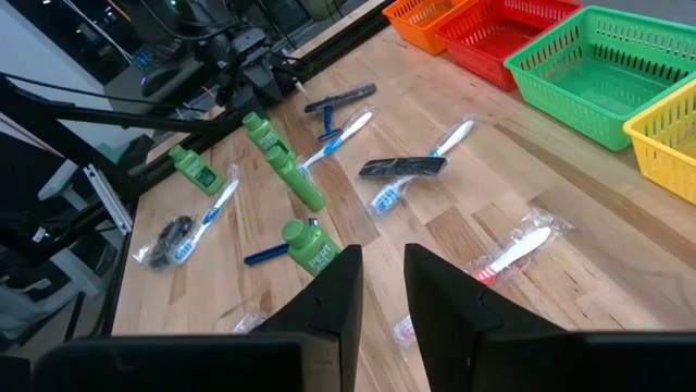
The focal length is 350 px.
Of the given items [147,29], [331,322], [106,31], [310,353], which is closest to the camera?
[310,353]

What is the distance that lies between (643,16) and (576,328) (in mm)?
301

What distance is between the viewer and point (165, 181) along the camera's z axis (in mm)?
737

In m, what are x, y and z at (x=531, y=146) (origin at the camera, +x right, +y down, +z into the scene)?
(0.186, -0.053, 0.370)

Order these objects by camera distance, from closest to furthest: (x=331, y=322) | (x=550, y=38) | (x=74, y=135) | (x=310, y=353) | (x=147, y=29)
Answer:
(x=310, y=353) → (x=331, y=322) → (x=550, y=38) → (x=147, y=29) → (x=74, y=135)

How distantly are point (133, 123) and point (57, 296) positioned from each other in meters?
1.15

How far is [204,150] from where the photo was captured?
0.74 meters

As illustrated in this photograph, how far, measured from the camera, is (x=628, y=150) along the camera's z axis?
0.32 m

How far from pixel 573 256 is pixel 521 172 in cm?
10.3

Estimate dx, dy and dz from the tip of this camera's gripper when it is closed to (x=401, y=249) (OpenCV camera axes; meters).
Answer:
(0.038, 0.036, 0.254)

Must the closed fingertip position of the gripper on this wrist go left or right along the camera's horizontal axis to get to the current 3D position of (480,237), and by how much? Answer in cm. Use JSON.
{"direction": "right", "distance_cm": 10.8}

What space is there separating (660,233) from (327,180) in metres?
0.36

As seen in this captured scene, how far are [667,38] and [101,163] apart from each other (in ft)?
2.85

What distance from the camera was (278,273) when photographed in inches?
16.62

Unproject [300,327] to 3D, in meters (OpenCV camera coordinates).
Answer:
(-0.009, 0.022, 0.059)

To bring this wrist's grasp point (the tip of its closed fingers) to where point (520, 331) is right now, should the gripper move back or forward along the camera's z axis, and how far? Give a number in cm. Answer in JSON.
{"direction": "back", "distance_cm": 5.2}

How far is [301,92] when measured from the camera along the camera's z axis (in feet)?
2.31

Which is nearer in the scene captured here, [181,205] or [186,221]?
[186,221]

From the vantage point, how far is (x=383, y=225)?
394 mm

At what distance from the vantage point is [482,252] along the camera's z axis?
32.1 cm

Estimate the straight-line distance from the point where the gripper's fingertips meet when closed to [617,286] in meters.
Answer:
0.24

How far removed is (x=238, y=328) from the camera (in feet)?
1.30

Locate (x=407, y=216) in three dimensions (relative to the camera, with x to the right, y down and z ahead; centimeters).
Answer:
(5.8, 2.1, 38.8)

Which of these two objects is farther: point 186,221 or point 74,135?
point 74,135

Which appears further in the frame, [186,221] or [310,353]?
[186,221]

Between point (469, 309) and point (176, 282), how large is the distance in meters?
0.53

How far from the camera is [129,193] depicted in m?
0.74
